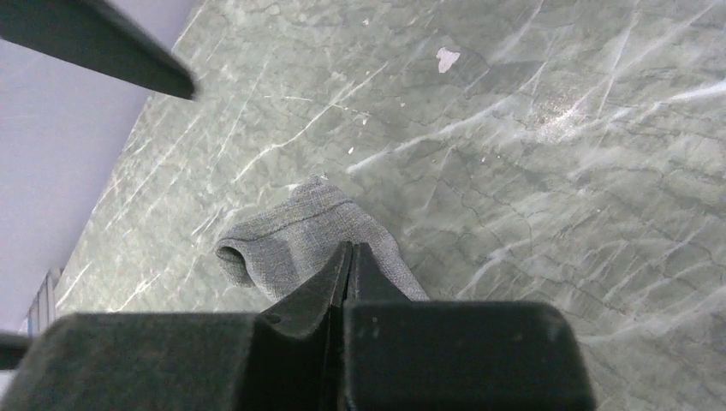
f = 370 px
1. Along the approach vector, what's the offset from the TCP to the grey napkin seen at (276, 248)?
Around 0.7 centimeters forward.
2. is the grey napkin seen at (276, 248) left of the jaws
yes
